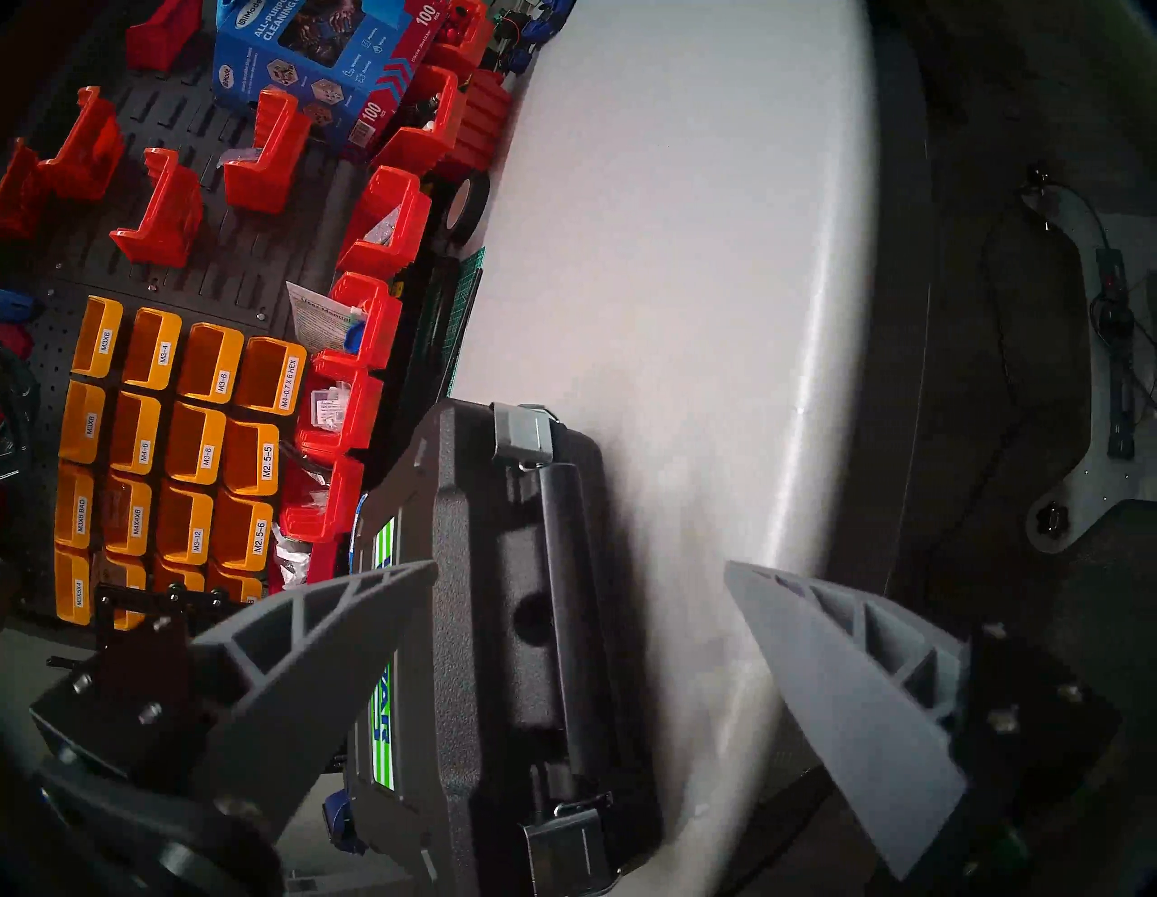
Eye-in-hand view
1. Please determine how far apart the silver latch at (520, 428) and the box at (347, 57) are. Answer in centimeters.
52.5 cm.
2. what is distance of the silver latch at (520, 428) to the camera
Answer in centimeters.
23.3 cm.
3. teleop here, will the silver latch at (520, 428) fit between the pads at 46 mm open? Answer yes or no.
Yes.
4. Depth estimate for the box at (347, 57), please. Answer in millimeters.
405 mm.
